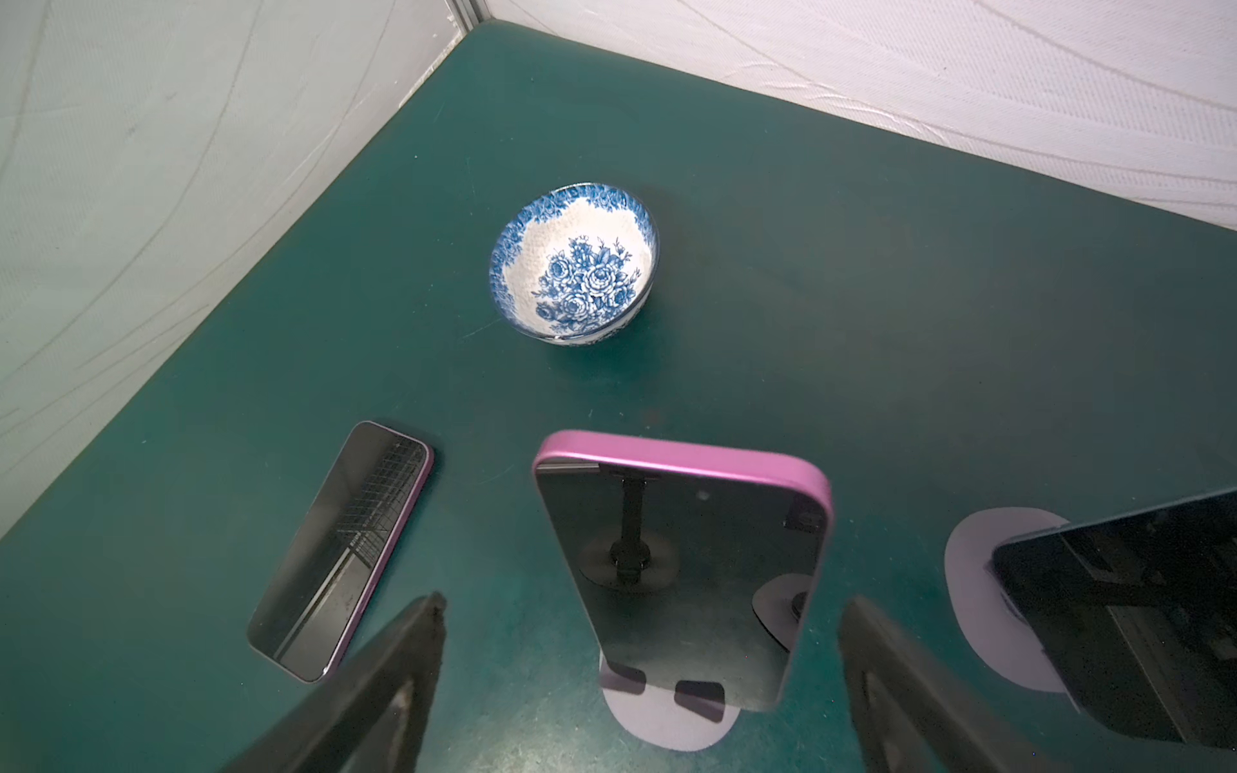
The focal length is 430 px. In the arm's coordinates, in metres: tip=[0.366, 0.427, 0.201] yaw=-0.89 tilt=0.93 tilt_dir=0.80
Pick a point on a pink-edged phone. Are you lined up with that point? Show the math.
Pink-edged phone: pixel (683, 569)
Spot straight below the gripper: (660, 613)
Gap right in the image ≈ 0.009 m
Gap up in the image ≈ 0.011 m
Image right, in the arm's axes = (cos(yaw), sin(yaw)) = (cos(-0.89), sin(-0.89)) = (0.629, -0.777)
Image up, in the arm's axes = (-sin(yaw), cos(yaw)) = (0.777, 0.629)
Move = gap right × image right + gap up × image up = 0.009 × (0.629, -0.777) + 0.011 × (0.777, 0.629) = (0.014, 0.000) m
Target = tip + move = (0.366, 0.427) + (0.014, 0.000) = (0.380, 0.427) m
Length of the move = √(0.014² + 0.000²) = 0.014 m
Lined up (within 0.02 m)? 0.014 < 0.02, so yes
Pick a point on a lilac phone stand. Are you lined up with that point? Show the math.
Lilac phone stand: pixel (669, 726)
Spot straight below the gripper: (660, 613)
Gap right in the image ≈ -0.014 m (as if seen from straight overhead; perspective puts the point's pixel right of the landing spot)
Gap up in the image ≈ -0.056 m
Image right, in the arm's axes = (cos(yaw), sin(yaw)) = (cos(-0.89), sin(-0.89)) = (0.629, -0.777)
Image up, in the arm's axes = (-sin(yaw), cos(yaw)) = (0.777, 0.629)
Move = gap right × image right + gap up × image up = -0.014 × (0.629, -0.777) + (-0.056) × (0.777, 0.629) = (-0.052, -0.024) m
Target = tip + move = (0.366, 0.427) + (-0.052, -0.024) = (0.314, 0.403) m
Length of the move = √((-0.052)² + (-0.024)²) = 0.057 m
Lined up (within 0.02 m)? 0.057 ≥ 0.02, so no
